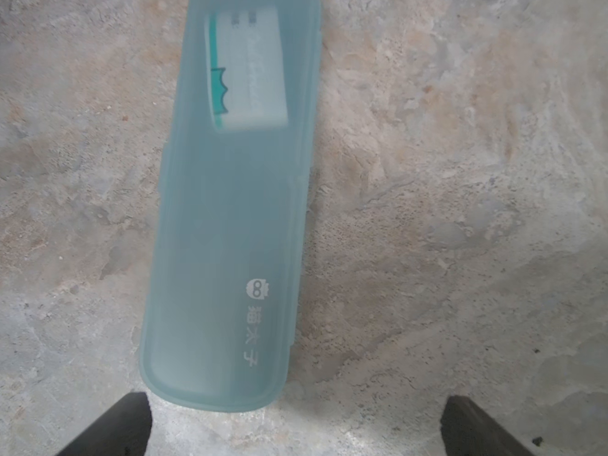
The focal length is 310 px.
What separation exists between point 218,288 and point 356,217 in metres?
0.083

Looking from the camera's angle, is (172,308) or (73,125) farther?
(73,125)

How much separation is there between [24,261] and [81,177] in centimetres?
5.5

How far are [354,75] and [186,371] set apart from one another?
178 mm

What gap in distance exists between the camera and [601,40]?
0.182 m

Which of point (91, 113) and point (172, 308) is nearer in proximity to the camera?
point (172, 308)

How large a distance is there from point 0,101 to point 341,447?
276mm

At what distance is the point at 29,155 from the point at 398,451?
26.1 cm

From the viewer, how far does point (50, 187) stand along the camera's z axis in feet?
0.586

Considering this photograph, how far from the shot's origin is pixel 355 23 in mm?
187

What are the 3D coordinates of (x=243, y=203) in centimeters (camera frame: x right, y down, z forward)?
(-3.2, -1.2, 16.3)

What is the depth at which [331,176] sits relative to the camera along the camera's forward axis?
176mm

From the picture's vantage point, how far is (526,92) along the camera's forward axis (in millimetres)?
180

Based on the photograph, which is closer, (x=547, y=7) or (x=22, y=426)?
(x=22, y=426)

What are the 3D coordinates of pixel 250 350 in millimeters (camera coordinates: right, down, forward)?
(-27, 58, 157)

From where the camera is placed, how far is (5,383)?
16.6cm

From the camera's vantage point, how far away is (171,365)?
154mm

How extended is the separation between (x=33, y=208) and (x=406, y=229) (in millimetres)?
217

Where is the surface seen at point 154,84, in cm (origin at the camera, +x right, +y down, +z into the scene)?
(-9.1, -8.1, 18.5)

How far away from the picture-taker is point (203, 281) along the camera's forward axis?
0.158 metres

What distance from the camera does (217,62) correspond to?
0.172 metres
